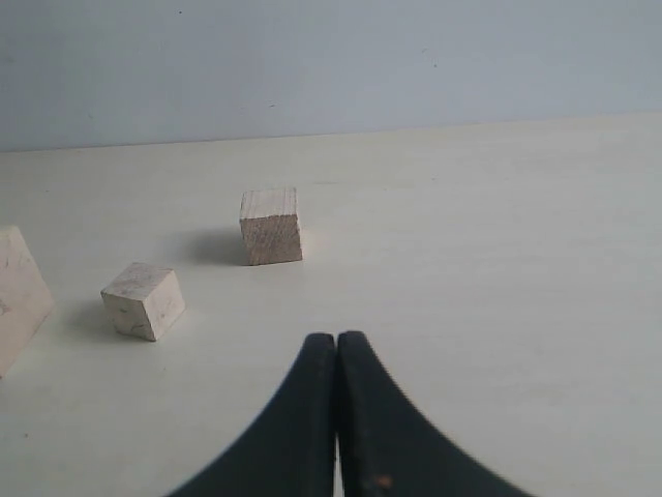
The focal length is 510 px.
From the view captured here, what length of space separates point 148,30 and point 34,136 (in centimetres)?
24.0

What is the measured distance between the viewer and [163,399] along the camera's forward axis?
34.1 cm

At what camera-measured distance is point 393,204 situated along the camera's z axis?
0.52 metres

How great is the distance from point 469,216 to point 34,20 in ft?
1.89

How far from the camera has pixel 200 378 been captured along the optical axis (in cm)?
35.3

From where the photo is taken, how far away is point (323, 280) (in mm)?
430

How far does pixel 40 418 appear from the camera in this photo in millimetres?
335

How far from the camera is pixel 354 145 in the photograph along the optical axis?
654 millimetres

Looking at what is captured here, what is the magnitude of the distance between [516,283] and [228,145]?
431mm

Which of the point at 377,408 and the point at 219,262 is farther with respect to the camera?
the point at 219,262

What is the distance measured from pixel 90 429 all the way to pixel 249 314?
0.13m

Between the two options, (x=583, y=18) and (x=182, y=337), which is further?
(x=583, y=18)

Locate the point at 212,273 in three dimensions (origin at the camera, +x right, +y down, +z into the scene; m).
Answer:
(-0.103, 0.039, 0.450)

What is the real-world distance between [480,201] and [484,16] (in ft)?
0.80

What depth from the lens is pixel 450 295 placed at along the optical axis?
15.81 inches

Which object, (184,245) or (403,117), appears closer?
(184,245)

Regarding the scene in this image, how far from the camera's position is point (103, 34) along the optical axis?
0.64 m

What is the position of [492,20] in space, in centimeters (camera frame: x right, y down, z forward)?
(19.3, -24.6, 60.7)

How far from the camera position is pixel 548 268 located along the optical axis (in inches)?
16.52

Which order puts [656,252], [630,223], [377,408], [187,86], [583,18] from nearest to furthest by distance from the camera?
[377,408], [656,252], [630,223], [583,18], [187,86]

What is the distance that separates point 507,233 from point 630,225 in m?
0.11

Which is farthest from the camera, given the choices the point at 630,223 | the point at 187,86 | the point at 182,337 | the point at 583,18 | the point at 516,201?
the point at 187,86

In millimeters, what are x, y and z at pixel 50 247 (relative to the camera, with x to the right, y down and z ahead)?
(-277, 19, 510)
